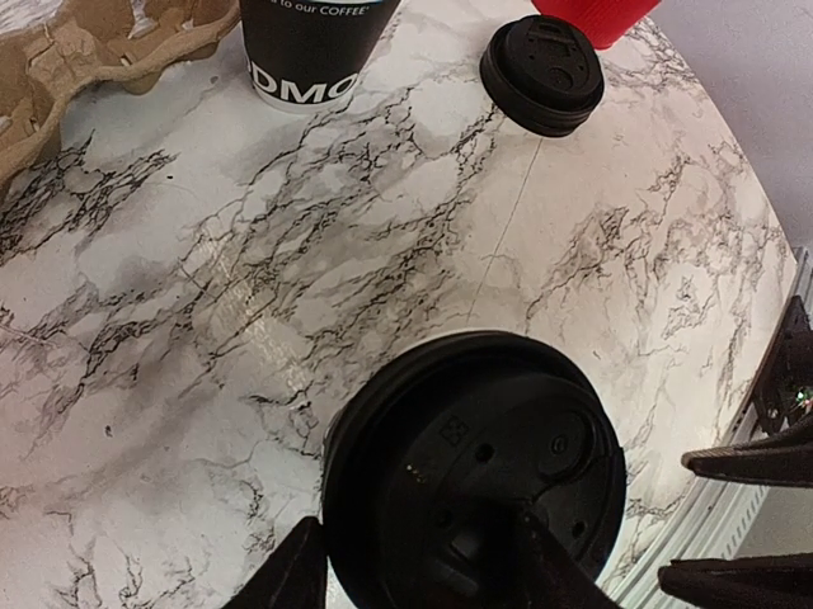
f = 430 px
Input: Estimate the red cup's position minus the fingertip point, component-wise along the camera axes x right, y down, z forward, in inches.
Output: 6.6, -12.3, 7.8
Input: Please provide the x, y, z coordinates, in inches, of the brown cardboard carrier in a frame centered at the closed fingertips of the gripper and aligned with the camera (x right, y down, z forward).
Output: -6.6, -7.6, 2.2
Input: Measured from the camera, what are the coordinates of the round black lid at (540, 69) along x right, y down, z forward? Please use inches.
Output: 3.3, -6.3, 9.6
